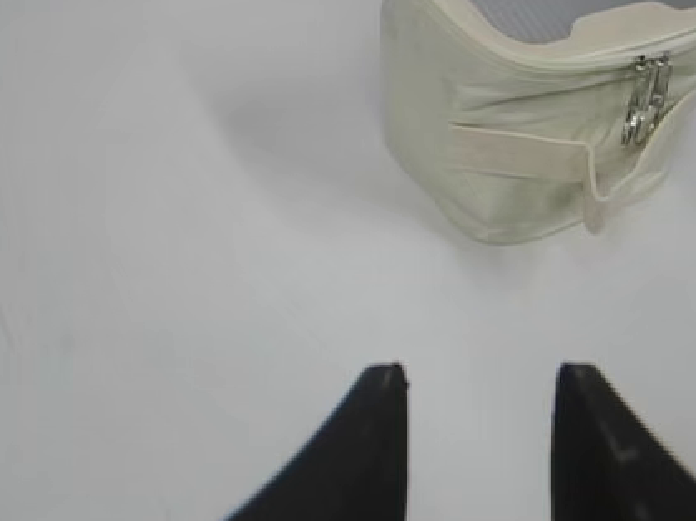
L/R of the bag at (x=552, y=25) w.r.t. gripper: right
the bag at (x=552, y=25) forward separation from fingertips along the tool axis: 0.35 metres
